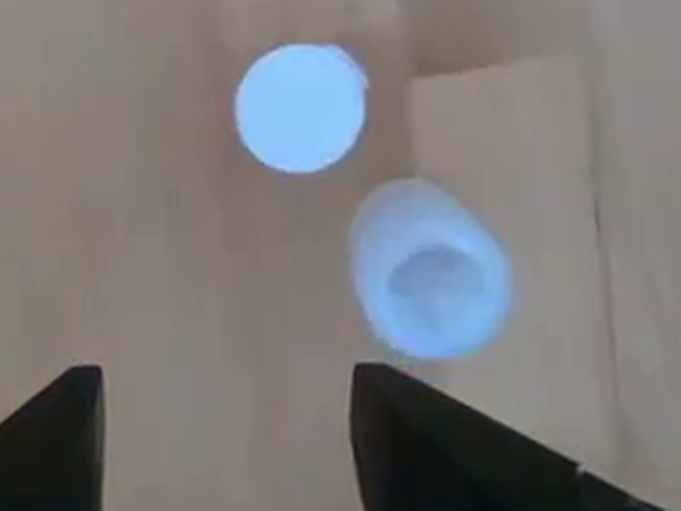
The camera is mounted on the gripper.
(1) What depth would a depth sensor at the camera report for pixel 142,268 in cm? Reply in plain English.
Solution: The camera depth at pixel 142,268 is 24.3 cm.
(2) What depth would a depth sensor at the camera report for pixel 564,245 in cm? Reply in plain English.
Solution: The camera depth at pixel 564,245 is 24.3 cm.
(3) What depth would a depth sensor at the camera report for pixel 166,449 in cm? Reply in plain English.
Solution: The camera depth at pixel 166,449 is 25.4 cm.
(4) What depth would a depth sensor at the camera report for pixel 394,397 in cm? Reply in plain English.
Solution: The camera depth at pixel 394,397 is 10.2 cm.
